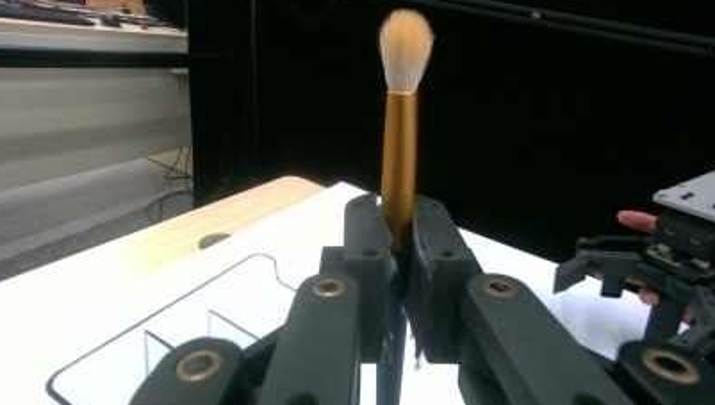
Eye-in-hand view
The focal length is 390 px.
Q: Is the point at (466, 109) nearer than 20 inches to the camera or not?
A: no
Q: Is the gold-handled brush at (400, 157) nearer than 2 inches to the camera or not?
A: no
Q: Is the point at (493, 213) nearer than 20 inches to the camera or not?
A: no
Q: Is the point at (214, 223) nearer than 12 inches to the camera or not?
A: no
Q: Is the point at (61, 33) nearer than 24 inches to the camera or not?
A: no
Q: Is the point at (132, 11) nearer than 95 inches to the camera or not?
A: yes
